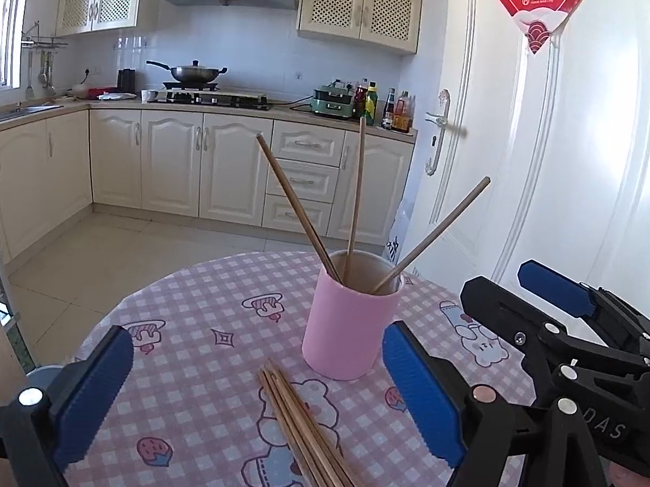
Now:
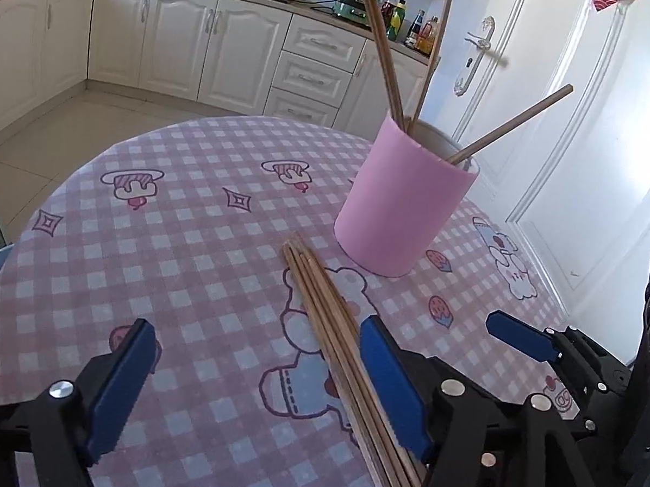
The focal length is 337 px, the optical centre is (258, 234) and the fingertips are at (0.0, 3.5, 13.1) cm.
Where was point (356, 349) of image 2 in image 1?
[314, 440]
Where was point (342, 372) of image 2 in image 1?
[303, 457]
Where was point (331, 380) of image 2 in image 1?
[295, 464]
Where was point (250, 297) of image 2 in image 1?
[234, 411]
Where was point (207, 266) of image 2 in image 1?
[201, 393]
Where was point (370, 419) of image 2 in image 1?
out of view
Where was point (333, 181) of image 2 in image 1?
[303, 305]
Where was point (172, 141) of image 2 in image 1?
[169, 291]
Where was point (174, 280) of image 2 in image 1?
[178, 404]
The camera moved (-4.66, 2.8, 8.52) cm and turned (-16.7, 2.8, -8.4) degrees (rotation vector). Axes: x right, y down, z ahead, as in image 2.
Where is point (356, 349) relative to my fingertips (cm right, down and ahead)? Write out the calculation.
In image 1: (314, 440)
Lens distortion: noticeable, but triangulation still works here
Without the rotation = (314, 440) rotated by (16.7, -2.8, 8.4) degrees = (271, 326)
Parallax in x = 271 − 356 = -85 px
Pixels from centre = 271 − 258 = 13 px
Depth = (focal length × move right − pixels from centre × move ahead) ÷ parallax = (337 × (-4.66) − 13 × 8.52) ÷ (-85) = (-1570.42 − 110.76) ÷ (-85) = -1681.18 ÷ (-85) = 19.8 cm
Right of the camera ≈ 6.2 cm
Down from the camera ≈ 7.3 cm
From the fingertips = (right, down, depth) − fingertips = (6.2, 7.3, 19.8) − (0.0, 3.5, 13.1) = (6.2, 3.8, 6.7) cm
Between the fingers? no
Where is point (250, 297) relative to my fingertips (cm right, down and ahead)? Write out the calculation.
In image 1: (234, 411)
Lens distortion: too large to triangulate
Estimated depth ≈ 21.1 cm
Right of the camera = (x − centre x) × depth ÷ focal length = (250 − 258) × 21.1 ÷ 337 = -0.5 cm
Down from the camera = (y − centre y) × depth ÷ focal length = (297 − 234) × 21.1 ÷ 337 = 3.9 cm
From the fingertips = (right, down, depth) − fingertips = (-0.5, 3.9, 21.1) − (0.0, 3.5, 13.1) = (-0.5, 0.4, 8.0) cm
Between the fingers? no
